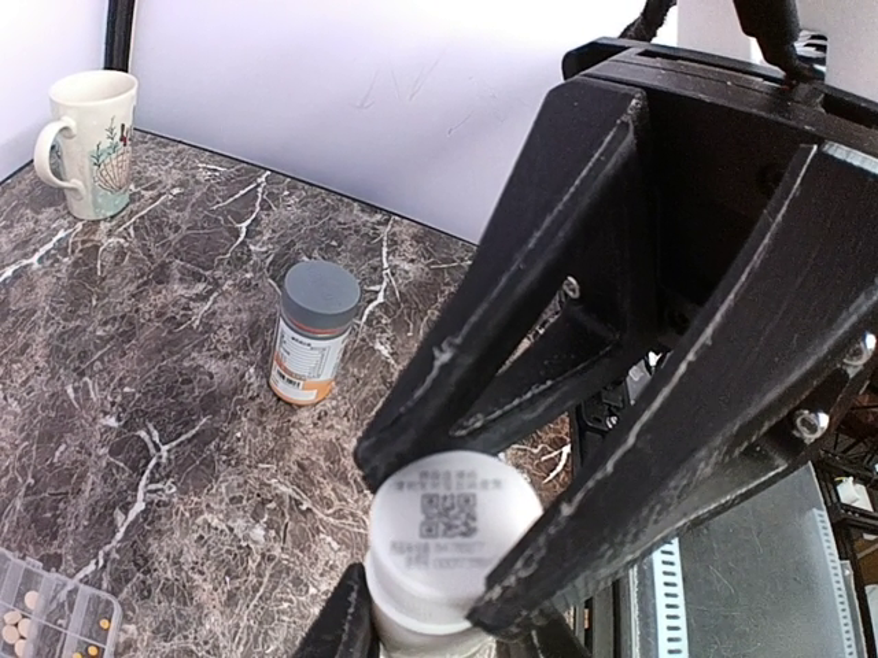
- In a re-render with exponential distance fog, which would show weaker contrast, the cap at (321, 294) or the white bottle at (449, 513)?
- the cap
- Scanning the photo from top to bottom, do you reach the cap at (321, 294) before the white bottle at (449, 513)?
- yes
